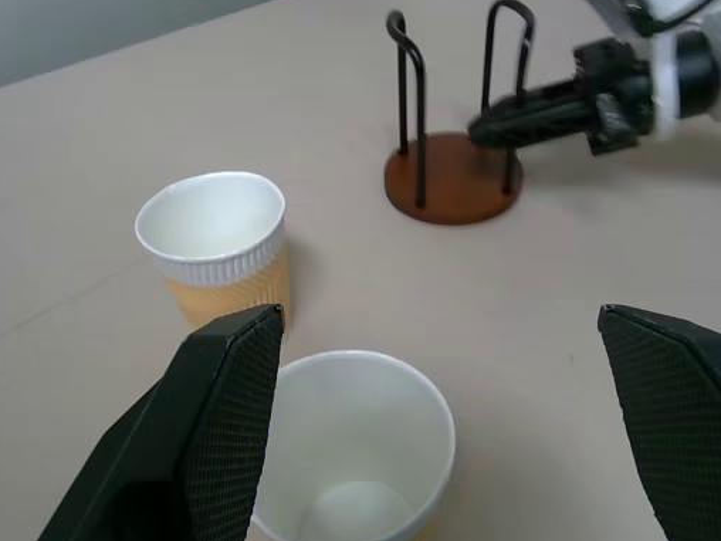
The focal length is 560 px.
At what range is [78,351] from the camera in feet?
1.054

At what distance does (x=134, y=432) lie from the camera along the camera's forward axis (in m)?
0.065

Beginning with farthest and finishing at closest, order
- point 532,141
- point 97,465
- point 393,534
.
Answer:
point 532,141 → point 393,534 → point 97,465

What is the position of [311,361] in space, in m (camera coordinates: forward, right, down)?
(0.197, -0.017, 0.032)

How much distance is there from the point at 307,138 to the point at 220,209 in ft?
0.670

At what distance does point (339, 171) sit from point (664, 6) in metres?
0.244

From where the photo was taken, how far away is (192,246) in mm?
295

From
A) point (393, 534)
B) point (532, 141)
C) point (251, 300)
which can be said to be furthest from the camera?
point (532, 141)

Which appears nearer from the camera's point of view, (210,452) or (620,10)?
(210,452)

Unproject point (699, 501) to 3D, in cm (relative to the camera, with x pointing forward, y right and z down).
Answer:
(7.0, 4.4, 3.0)

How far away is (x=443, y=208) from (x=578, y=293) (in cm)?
11.0

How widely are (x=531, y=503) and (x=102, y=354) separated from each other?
0.785ft

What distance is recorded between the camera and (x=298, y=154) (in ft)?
1.540

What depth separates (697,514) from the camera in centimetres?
7.0

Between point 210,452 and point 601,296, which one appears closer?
point 210,452

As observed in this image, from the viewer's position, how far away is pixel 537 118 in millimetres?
349

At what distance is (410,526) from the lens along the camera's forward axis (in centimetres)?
16.3

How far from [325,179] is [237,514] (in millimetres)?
378

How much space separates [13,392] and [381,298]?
210 mm

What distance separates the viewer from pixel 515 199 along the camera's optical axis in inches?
15.61

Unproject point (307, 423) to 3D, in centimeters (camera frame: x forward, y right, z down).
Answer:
(21.1, -2.0, 5.8)

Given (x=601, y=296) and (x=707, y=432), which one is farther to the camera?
(x=601, y=296)

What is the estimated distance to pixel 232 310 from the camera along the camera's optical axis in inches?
10.62
